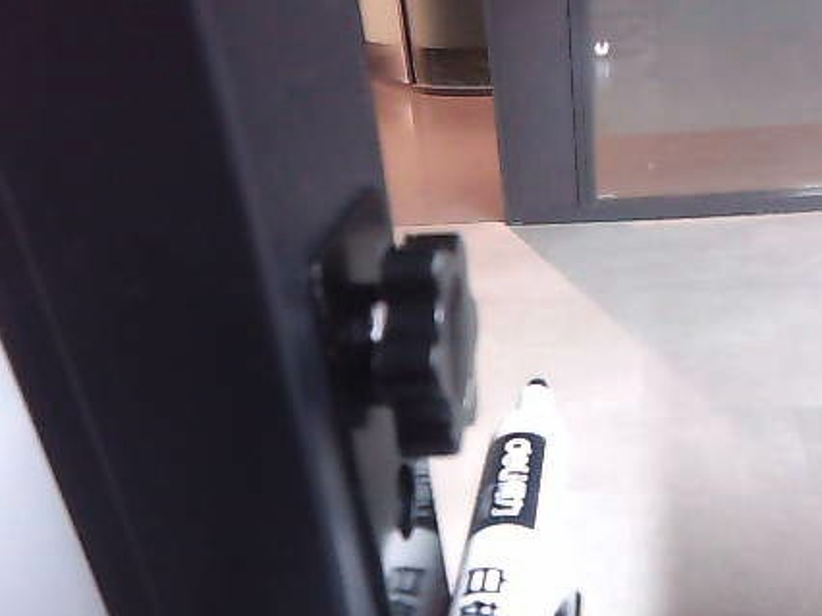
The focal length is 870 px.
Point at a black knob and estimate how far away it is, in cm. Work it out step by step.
Location: (423, 331)
Endpoints: (423, 236), (423, 454)
Size in the image = 454 − 236 = 218 px
Actual size ≈ 2.2 cm
Depth = focal length × actual size / size in the image = 870 × 2.2 / 218 = 8.8 cm
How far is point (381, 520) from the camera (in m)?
0.10
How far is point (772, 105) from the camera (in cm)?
232.9
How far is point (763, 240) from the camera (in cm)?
237.5
